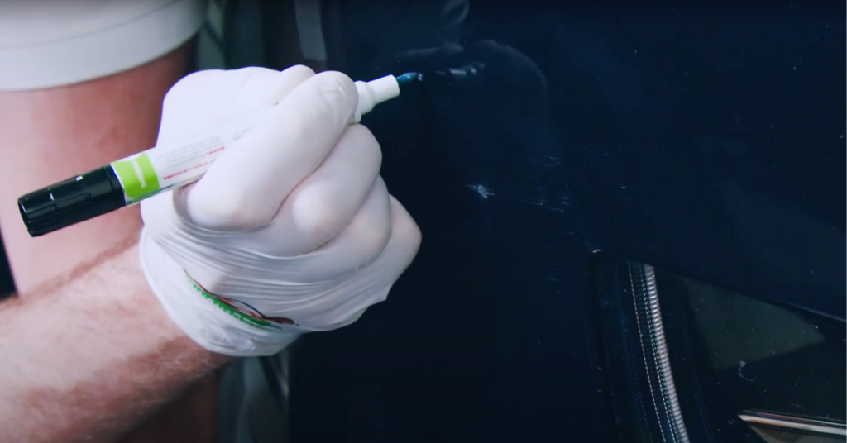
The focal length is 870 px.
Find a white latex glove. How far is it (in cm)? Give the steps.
Location: (273, 213)
Endpoints: (255, 353), (295, 66)
Size in the image = √((295 − 255)² + (353 − 66)²) = 290 px
Real size ≈ 11.4 cm
Depth = focal length × real size / size in the image = 870 × 11.4 / 290 = 34.2 cm
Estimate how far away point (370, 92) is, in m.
0.331
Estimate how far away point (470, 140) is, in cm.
33.4
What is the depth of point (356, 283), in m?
0.370
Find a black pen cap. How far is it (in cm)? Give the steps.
Location: (71, 201)
Endpoints: (23, 217), (119, 184)
Size in the image = √((119 − 23)² + (217 − 184)²) = 102 px
Real size ≈ 3.6 cm
Depth = focal length × real size / size in the image = 870 × 3.6 / 102 = 30.7 cm
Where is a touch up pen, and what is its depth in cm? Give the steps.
Location: (156, 168)
Endpoints: (25, 218), (418, 76)
Size in the image = √((418 − 25)² + (218 − 76)²) = 418 px
Real size ≈ 14.7 cm
Depth = focal length × real size / size in the image = 870 × 14.7 / 418 = 30.6 cm
